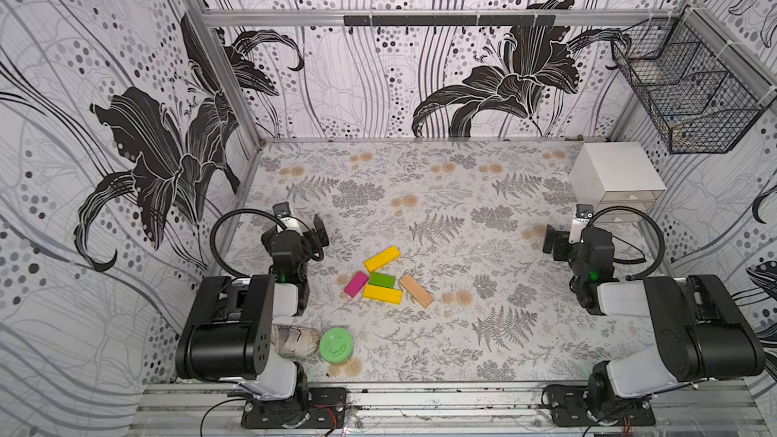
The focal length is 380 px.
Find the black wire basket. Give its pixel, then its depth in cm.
(693, 85), 90.8 cm
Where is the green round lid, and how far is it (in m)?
(336, 345), 0.791 m
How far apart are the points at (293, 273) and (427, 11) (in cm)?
69.2
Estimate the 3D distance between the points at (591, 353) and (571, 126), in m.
0.705
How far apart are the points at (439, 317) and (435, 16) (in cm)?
71.9
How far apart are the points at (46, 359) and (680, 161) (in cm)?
135.5
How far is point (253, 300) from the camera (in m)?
0.487
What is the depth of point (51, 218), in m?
0.576
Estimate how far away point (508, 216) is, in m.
1.051
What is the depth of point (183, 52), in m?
0.891
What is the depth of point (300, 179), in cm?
113.6
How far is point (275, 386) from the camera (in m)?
0.587
